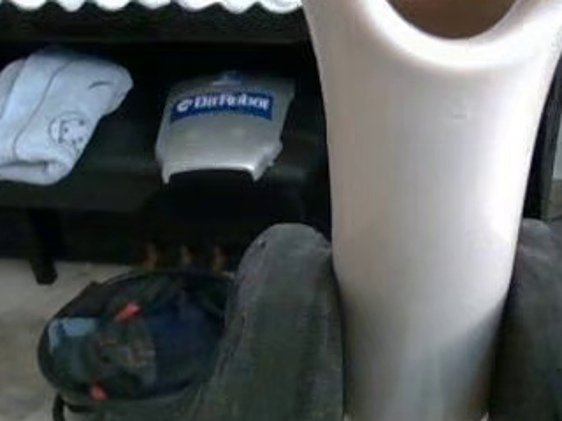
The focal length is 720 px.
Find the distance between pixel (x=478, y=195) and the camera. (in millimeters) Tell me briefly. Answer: The estimated depth of pixel (x=478, y=195) from the camera is 67 mm.
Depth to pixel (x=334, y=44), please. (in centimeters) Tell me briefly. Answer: Pixel (x=334, y=44) is at a depth of 6.4 cm.
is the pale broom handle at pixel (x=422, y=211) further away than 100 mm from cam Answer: No.
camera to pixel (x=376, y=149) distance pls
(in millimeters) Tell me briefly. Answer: Pixel (x=376, y=149) sits 67 mm from the camera.
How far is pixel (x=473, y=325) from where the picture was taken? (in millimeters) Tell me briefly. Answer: The depth of pixel (x=473, y=325) is 77 mm.
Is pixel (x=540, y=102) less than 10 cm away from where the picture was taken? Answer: Yes.
